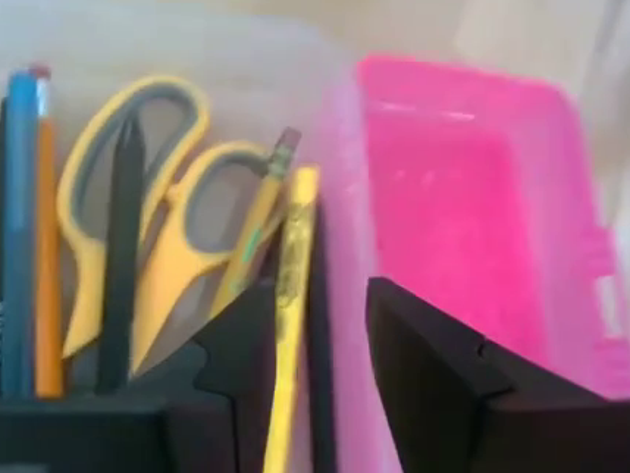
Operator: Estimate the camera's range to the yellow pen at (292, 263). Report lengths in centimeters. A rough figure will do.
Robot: Approx. 17cm
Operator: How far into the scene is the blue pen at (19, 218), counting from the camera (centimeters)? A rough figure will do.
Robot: Approx. 13cm
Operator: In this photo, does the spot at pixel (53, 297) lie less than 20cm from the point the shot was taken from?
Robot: Yes
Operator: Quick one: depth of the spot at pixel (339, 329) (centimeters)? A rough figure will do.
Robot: Approx. 17cm
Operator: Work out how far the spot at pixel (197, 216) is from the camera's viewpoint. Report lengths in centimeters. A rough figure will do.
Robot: Approx. 17cm
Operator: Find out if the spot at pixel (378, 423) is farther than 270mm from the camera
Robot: No
